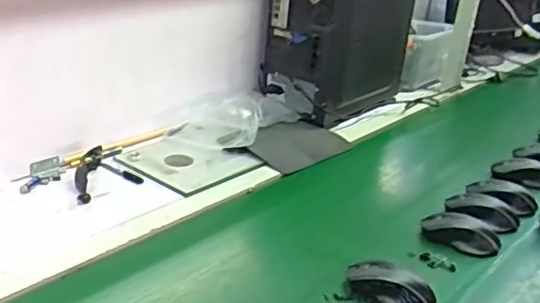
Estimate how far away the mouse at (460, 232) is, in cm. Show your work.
Opposite edges: (422, 219), (500, 248)
Physical span ~ 13.1 cm
Apparent span = sqrt((500 - 422)**2 + (248 - 219)**2) = 83 px
Focal length ~ 600 px
Depth = focal length * physical span / apparent span = 600 * 13.1 / 83 = 94.7 cm
